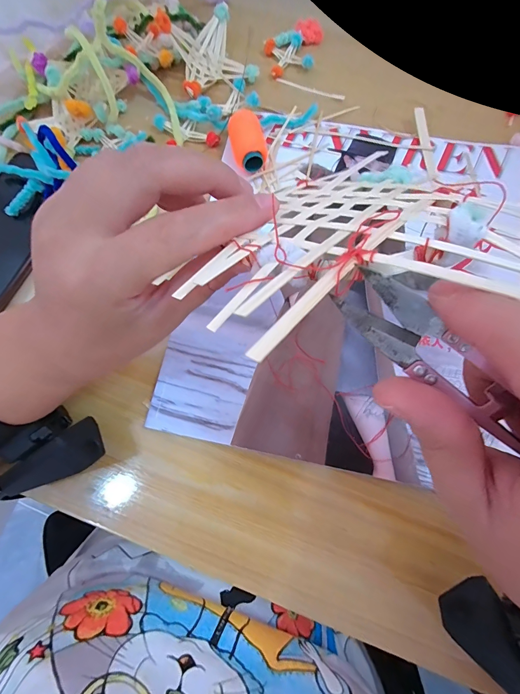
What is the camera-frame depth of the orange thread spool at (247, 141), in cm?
30.7
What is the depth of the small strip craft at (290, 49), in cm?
35.9
